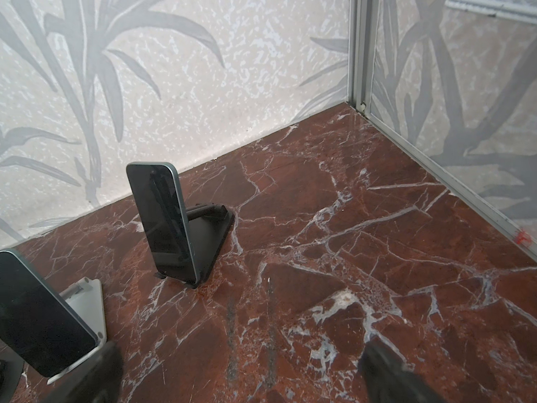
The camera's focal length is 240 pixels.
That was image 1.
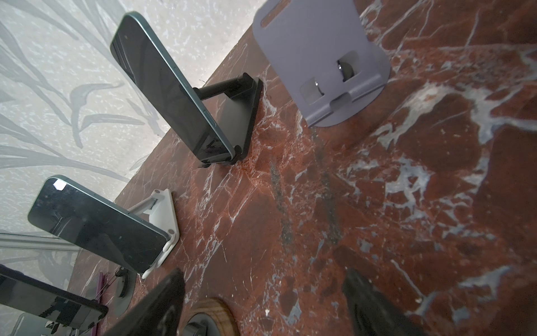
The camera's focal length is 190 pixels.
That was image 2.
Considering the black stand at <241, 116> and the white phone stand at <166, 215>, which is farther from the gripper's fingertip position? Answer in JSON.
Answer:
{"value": "white phone stand"}
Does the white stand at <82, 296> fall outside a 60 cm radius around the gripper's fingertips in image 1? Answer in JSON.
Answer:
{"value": false}
